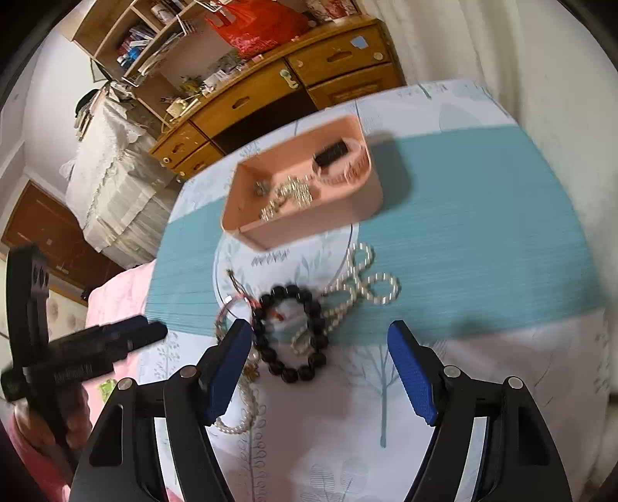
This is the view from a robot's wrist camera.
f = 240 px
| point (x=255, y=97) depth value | 895 mm |
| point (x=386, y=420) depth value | 153 mm |
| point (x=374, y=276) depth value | 216 mm |
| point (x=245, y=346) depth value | 104 mm |
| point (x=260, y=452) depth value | 178 mm |
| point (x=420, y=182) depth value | 237 mm |
